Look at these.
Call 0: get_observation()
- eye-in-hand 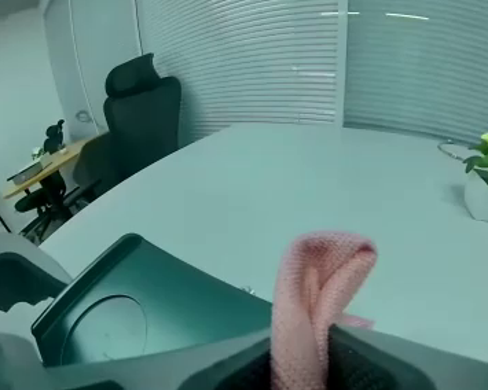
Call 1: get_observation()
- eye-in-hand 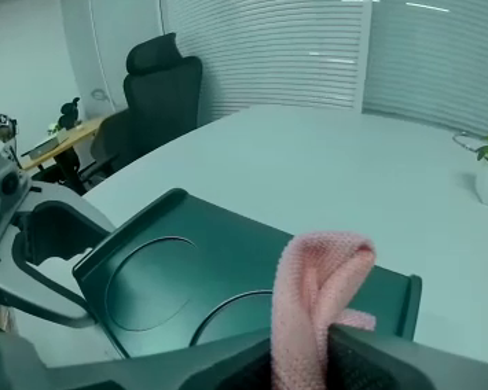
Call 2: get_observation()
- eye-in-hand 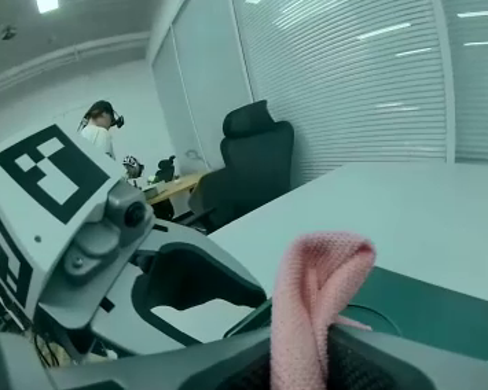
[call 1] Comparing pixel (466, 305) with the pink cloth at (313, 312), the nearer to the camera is the pink cloth at (313, 312).
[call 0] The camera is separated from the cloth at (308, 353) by 60 millimetres.
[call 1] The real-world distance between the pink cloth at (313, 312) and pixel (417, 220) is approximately 236 millimetres.
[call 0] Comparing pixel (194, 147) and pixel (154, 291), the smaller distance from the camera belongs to pixel (154, 291).
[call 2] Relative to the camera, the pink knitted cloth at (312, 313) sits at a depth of 84 millimetres.
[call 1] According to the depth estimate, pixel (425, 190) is 253 millimetres from the camera.
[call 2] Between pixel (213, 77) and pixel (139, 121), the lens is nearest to pixel (213, 77).
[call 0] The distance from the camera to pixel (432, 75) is 416 millimetres.
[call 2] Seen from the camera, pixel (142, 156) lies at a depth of 3005 millimetres.
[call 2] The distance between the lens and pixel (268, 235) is 431 millimetres.
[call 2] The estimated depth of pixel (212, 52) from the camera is 1499 millimetres.
